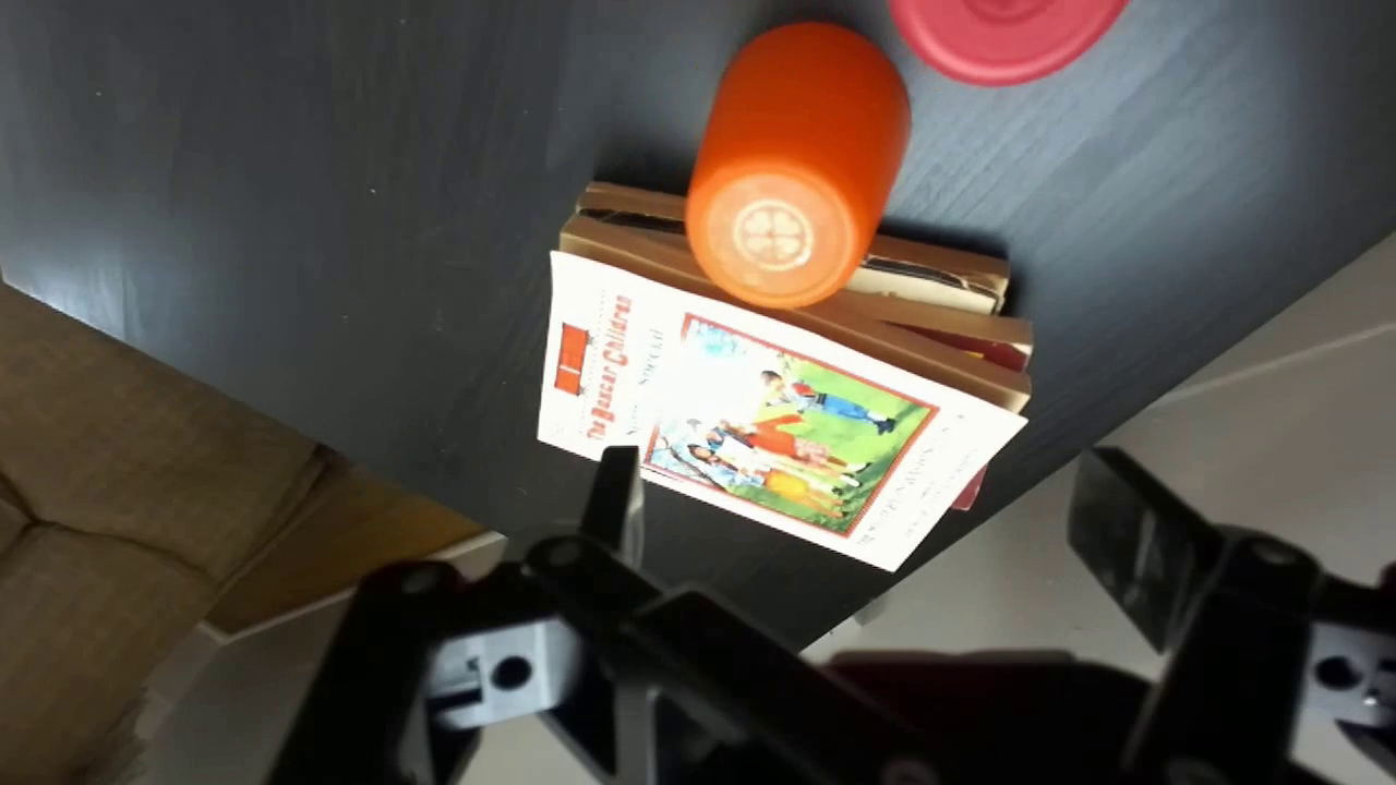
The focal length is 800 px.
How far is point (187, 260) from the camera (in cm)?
43.3
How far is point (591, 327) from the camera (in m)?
0.337
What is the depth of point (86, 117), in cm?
38.4
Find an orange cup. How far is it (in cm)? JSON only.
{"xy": [807, 134], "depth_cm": 23.4}
